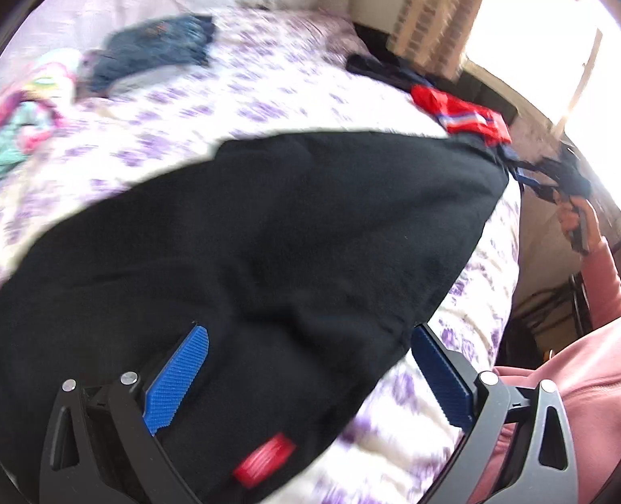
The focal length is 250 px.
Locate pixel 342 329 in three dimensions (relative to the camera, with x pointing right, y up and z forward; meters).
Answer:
(0.019, -0.046, 0.142)

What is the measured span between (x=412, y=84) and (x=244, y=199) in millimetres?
655

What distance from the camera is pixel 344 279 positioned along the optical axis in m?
0.162

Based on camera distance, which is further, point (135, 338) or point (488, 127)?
point (488, 127)

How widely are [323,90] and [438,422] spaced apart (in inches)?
19.83

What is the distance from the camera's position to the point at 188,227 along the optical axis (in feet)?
0.492

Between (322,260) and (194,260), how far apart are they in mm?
83

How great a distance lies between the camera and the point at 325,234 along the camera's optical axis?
18.1 cm

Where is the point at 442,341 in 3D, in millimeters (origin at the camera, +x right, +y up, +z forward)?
(100, -67, 159)

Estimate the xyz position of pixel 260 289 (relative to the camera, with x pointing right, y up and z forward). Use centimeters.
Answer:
(-3.0, -2.2, 14.3)

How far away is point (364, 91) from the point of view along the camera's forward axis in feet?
1.505

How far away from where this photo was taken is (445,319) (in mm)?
170

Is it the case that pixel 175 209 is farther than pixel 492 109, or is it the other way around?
pixel 492 109

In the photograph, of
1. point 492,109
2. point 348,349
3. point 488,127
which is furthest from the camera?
point 492,109

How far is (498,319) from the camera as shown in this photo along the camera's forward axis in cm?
18.7

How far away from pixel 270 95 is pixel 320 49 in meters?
0.543

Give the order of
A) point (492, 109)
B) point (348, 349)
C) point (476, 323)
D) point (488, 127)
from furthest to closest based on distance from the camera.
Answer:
1. point (492, 109)
2. point (488, 127)
3. point (476, 323)
4. point (348, 349)

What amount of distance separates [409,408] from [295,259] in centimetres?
12.4

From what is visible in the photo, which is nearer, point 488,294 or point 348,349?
point 348,349

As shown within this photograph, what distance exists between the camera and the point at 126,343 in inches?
3.83

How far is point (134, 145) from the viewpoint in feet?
0.669

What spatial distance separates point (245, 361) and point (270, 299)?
4.0cm

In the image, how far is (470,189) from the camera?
0.297 m
